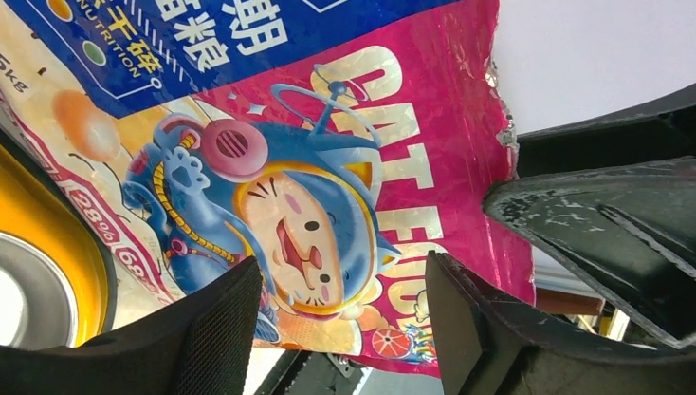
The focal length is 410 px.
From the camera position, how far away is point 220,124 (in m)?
0.178

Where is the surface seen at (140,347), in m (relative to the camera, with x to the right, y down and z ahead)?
(-0.034, 0.024, 0.066)

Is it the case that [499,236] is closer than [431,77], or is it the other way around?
[431,77]

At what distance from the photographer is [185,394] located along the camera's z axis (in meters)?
0.076

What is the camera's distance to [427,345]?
0.663 feet

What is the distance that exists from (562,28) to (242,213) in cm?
50.1

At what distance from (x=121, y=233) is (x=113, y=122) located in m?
0.081

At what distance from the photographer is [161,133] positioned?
0.193m

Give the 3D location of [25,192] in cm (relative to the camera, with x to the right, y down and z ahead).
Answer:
(-21.0, -0.3, 26.4)

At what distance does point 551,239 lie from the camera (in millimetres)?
145

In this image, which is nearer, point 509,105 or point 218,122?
point 218,122

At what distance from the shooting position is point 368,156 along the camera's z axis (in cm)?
16.3

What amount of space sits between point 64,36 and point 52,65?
22mm

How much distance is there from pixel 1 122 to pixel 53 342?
0.511ft

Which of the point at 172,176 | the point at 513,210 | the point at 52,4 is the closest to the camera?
the point at 513,210

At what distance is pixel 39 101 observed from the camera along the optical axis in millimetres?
204

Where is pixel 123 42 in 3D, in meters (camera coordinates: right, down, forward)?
(-0.091, -0.063, 0.167)

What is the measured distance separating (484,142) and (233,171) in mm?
112

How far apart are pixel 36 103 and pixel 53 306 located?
0.505 feet

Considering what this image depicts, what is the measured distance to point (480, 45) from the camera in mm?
125

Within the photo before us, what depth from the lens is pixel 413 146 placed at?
0.153 m

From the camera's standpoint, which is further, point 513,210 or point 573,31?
point 573,31

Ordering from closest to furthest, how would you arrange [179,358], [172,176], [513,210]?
1. [179,358]
2. [513,210]
3. [172,176]
